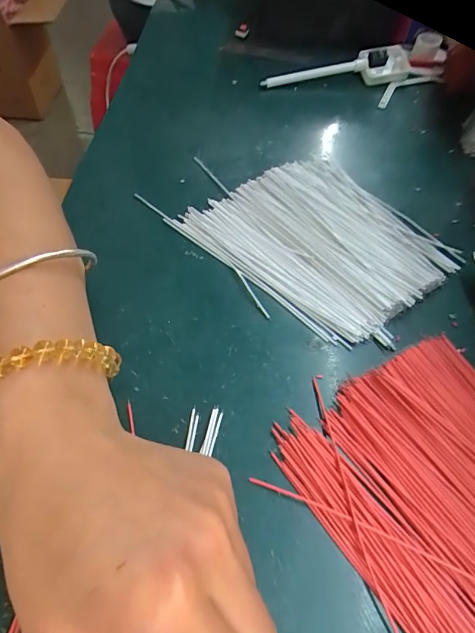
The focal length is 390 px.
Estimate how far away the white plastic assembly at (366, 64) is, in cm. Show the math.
Endpoints: (258, 85), (446, 53)
True size ≈ 19.3 cm
Size in pixels = sqrt((446 - 258)^2 + (85 - 53)^2) = 191 px
Depth = focal length * true size / size in pixels = 390 * 19.3 / 191 = 39.4 cm
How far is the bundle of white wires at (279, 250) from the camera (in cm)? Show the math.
Endpoints: (136, 193), (463, 262)
True size ≈ 23.7 cm
Size in pixels = sqrt((463 - 136)^2 + (262 - 193)^2) = 334 px
Depth = focal length * true size / size in pixels = 390 * 23.7 / 334 = 27.7 cm
